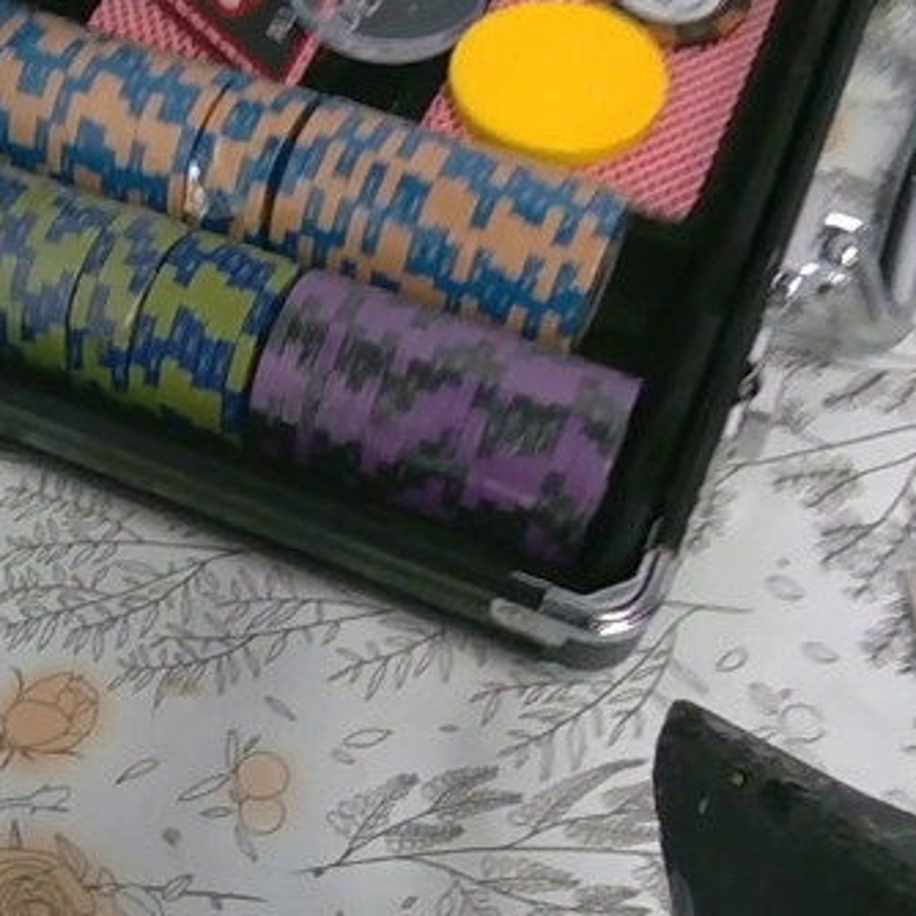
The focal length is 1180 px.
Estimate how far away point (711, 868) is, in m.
0.13
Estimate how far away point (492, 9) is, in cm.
29.1
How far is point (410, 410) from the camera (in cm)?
21.2
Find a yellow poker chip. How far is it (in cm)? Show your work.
Location: (560, 80)
Endpoints: (451, 82), (665, 82)
Size in the image = 665 - 451 = 214 px
Physical size: about 4.9 cm
Depth = focal length * physical size / size in the image = 1180 * 4.9 / 214 = 27.0 cm
